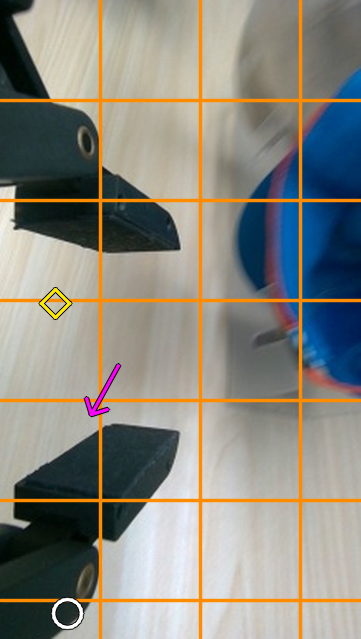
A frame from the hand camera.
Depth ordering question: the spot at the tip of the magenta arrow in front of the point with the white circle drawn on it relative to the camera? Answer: nope
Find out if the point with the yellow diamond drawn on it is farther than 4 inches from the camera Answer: yep
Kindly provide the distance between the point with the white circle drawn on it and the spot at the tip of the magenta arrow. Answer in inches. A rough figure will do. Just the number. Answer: 5
